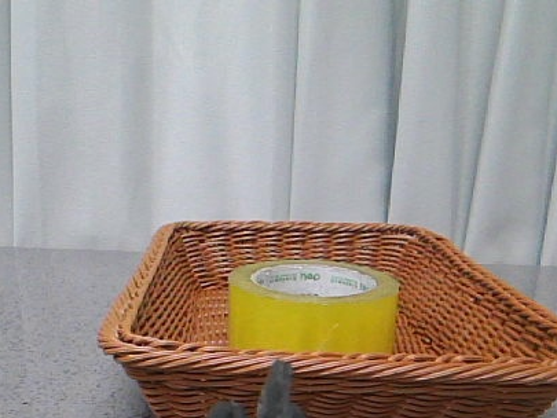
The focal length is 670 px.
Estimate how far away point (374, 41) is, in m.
0.725
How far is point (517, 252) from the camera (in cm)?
81.7
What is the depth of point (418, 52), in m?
0.724
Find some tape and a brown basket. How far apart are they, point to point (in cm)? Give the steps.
Tape: at (296, 305), depth ≈ 39.1 cm
Brown basket: at (406, 406), depth ≈ 31.5 cm
Difference across the image ≈ 6.6 cm
Depth difference = 39.1 - 31.5 = 7.6 cm
Distance = sqrt(difference across the image^2 + depth difference^2) = sqrt(6.6^2 + 7.6^2) = 10.1 cm
